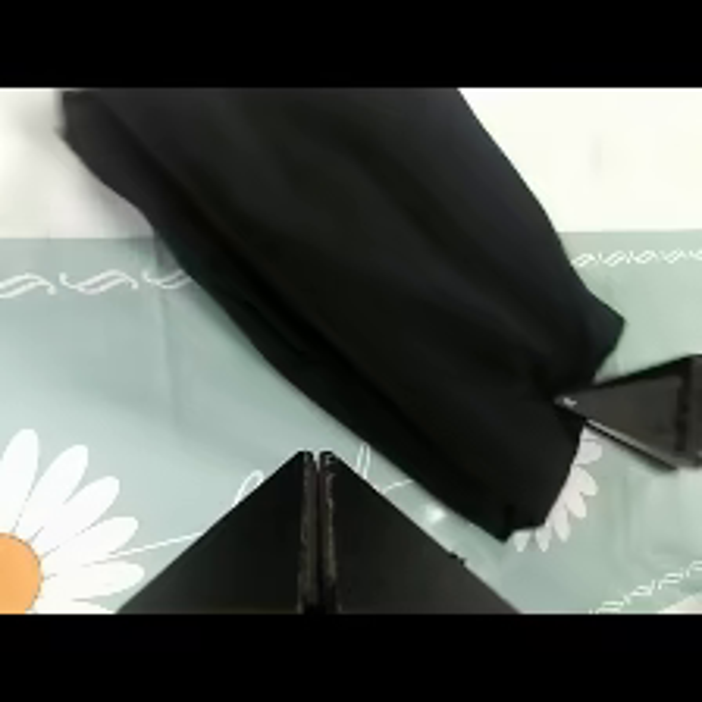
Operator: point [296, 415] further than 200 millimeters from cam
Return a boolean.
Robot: True
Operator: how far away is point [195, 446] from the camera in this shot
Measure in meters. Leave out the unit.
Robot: 0.336
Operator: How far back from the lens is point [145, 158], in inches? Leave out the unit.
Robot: 12.9
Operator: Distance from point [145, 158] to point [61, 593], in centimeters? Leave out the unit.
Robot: 18.5
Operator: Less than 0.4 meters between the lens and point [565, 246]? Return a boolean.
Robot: False
